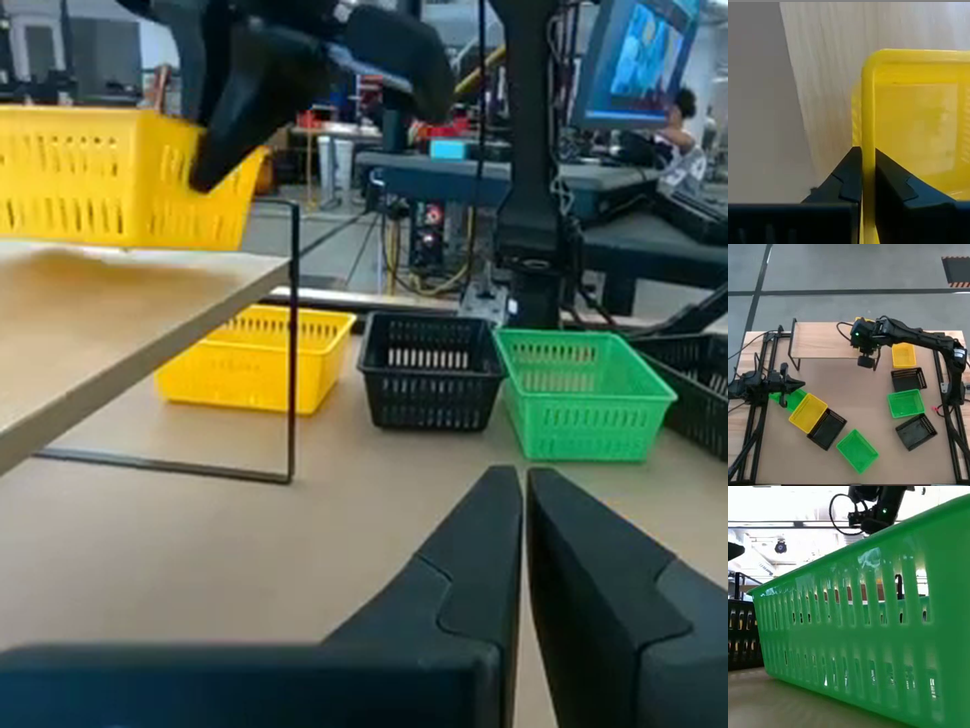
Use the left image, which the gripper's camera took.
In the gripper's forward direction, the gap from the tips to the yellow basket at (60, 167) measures 24.4 centimeters.
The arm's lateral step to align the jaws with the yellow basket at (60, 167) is 19.7 centimeters left.
